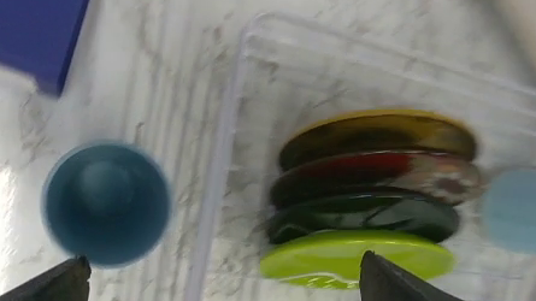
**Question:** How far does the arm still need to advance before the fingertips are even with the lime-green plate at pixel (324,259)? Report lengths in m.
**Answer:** 0.105

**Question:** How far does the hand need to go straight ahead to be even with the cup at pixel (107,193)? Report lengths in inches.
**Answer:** 6.8

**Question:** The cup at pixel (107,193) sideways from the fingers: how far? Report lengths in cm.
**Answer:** 9.6 left

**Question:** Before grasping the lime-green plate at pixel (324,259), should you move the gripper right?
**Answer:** yes

